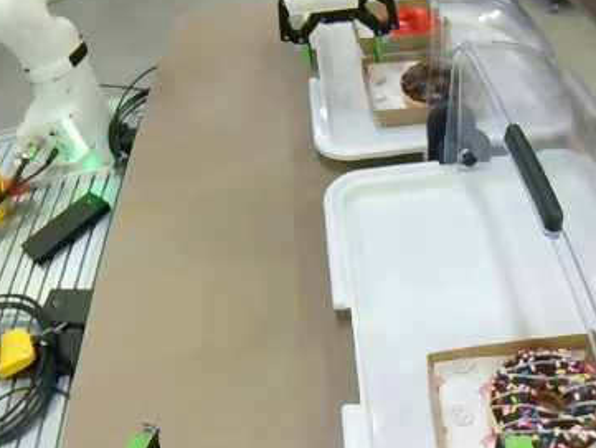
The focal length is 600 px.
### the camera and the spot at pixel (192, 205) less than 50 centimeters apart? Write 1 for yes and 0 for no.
0

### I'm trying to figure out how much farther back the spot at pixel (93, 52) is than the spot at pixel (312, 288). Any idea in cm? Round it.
251

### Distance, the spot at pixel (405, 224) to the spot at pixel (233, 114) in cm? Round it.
32

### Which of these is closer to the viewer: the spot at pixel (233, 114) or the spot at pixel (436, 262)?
spot at pixel (436, 262)

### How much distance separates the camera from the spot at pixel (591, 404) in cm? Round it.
39

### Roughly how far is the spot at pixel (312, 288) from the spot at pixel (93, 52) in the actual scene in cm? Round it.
294

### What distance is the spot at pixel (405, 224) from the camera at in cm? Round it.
60

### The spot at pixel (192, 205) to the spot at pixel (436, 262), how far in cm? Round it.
29

